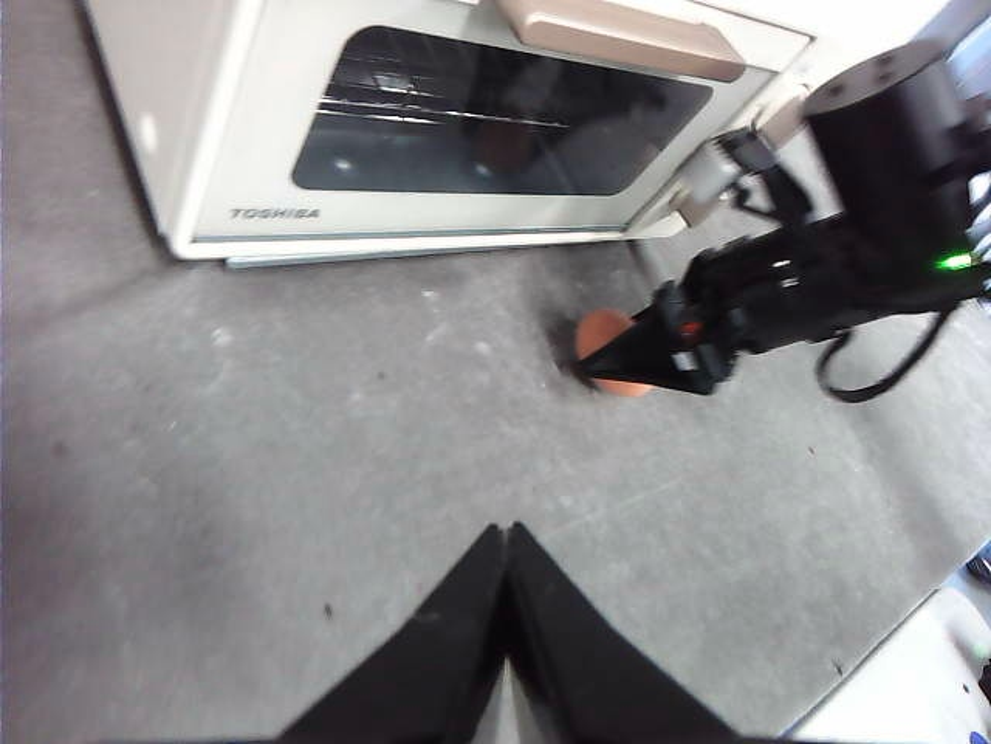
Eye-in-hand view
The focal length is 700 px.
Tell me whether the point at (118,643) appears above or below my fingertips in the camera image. Below.
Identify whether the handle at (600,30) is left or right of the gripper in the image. Right.
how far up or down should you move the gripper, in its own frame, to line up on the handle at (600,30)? Up by 98 millimetres.
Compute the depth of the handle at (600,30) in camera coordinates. Around 260 millimetres.
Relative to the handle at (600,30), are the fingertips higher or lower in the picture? Lower.
